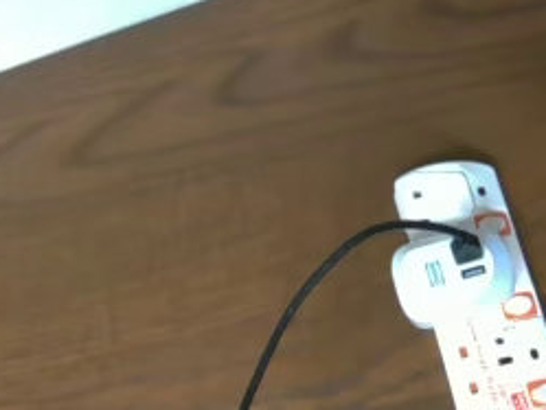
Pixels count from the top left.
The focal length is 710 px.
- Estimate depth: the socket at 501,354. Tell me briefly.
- Around 42.7 centimetres.
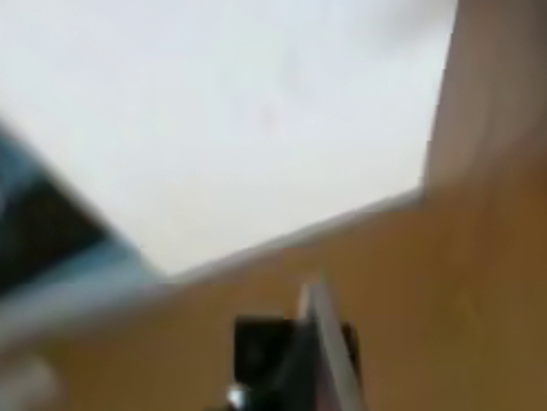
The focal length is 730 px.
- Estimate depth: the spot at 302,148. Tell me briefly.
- Around 70.6 centimetres.
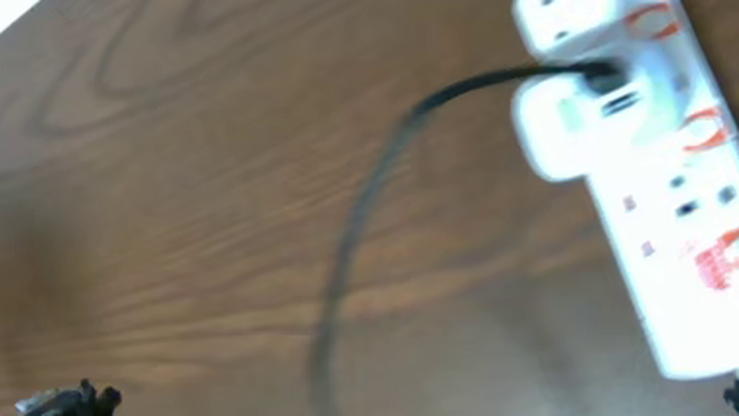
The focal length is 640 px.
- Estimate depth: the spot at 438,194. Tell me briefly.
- Around 37.5 centimetres.
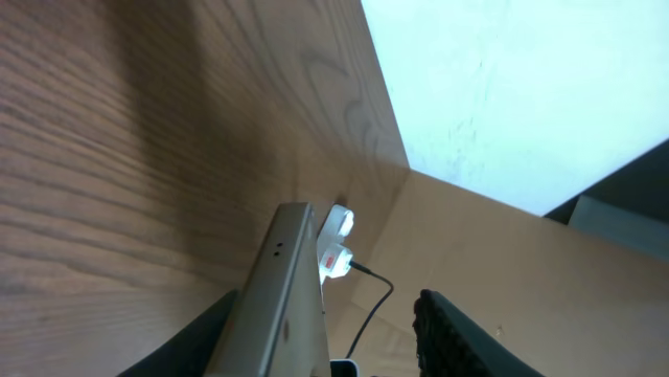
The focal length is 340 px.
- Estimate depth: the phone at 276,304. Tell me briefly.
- Around 7.3 centimetres.
